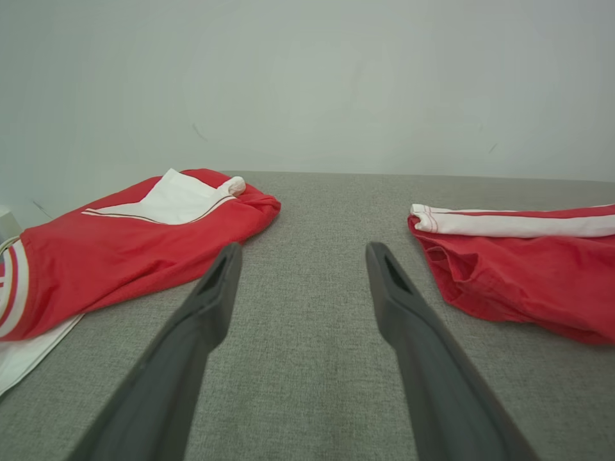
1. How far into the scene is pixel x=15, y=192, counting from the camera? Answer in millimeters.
669 millimeters from the camera.
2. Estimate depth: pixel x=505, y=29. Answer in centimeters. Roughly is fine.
About 49 centimeters.
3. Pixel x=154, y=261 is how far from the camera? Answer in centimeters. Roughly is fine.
Approximately 23 centimeters.
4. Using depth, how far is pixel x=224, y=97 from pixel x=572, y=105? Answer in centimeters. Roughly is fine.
It's about 60 centimeters.
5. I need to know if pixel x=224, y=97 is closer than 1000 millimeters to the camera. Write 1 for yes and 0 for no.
1
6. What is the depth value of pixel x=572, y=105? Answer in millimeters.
Somewhere near 528 millimeters.
